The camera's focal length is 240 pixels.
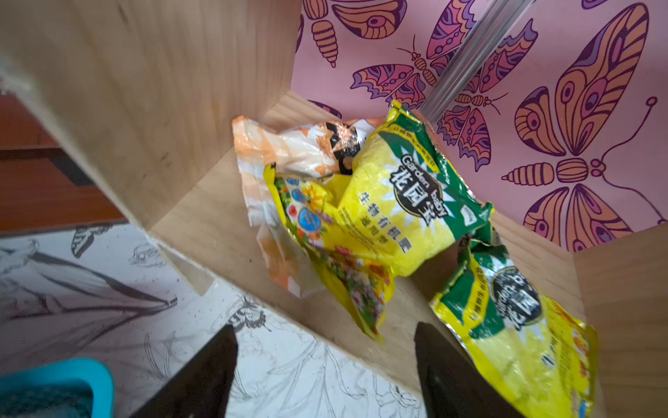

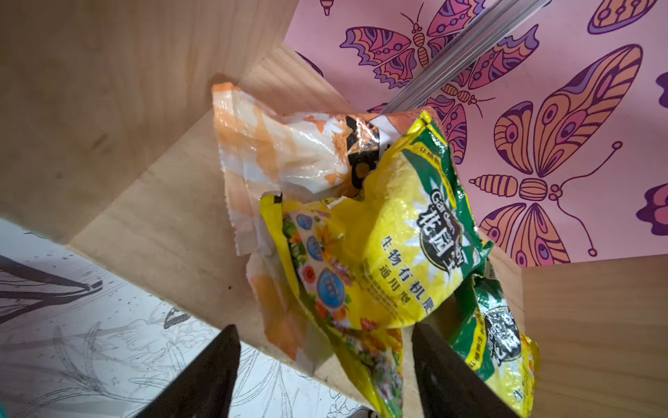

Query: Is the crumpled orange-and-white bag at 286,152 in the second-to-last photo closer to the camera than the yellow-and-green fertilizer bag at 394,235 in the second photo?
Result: No
